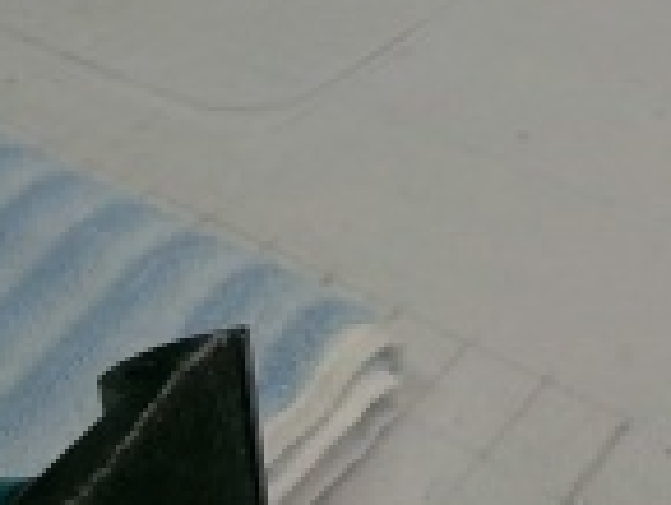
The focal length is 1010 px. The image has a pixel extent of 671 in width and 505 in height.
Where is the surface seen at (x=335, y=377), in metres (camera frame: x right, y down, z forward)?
(0.001, 0.025, 0.200)

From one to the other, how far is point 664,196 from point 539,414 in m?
0.079

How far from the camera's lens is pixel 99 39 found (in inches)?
13.03

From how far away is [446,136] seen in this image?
274mm

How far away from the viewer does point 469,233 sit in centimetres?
24.3

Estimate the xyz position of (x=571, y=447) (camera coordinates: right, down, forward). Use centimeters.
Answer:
(4.6, 3.8, 19.0)

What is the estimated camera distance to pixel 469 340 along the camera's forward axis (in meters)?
0.216

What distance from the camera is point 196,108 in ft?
0.972

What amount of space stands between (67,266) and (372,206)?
2.79 inches

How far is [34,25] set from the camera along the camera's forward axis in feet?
1.117

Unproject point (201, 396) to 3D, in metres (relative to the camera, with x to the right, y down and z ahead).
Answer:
(-0.011, 0.013, 0.093)

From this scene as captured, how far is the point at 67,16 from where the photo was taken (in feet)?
1.124

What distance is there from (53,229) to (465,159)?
10.1 centimetres

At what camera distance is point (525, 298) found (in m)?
0.223

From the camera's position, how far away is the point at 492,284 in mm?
228
